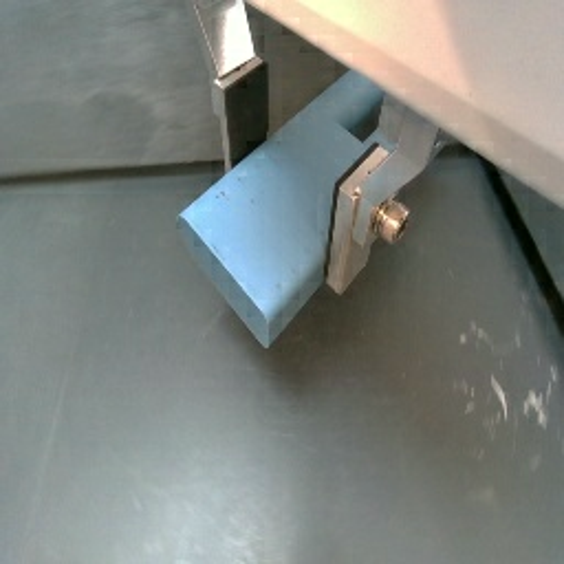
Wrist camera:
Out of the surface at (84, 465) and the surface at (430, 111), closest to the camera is the surface at (430, 111).
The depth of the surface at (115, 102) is two hundred twenty-six millimetres.
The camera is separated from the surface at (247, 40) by one hundred thirty-four millimetres.
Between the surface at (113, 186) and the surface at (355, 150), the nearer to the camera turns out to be the surface at (355, 150).
